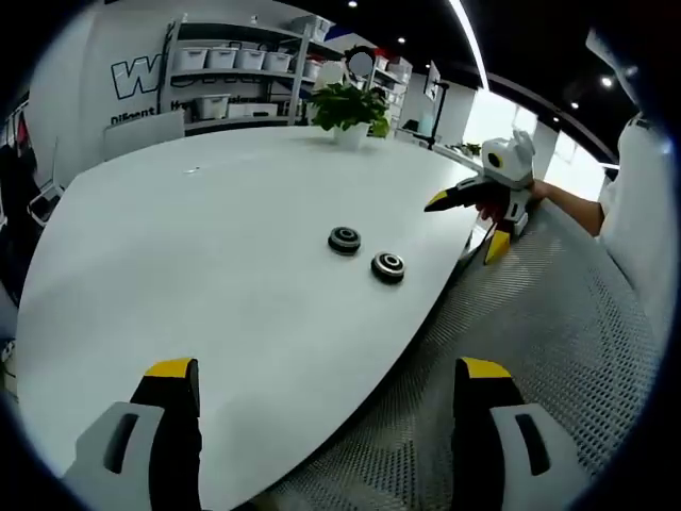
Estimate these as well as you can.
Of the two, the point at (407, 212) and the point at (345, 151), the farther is the point at (345, 151).
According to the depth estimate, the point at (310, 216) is 36.1 centimeters from the camera.
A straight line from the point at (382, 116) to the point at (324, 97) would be 25.8 centimeters long.
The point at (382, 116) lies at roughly 80.2 centimeters from the camera.
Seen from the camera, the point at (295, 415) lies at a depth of 13.7 centimeters.
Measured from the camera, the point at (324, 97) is 73.6 centimeters away.
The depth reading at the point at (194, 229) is 28.0 centimeters.
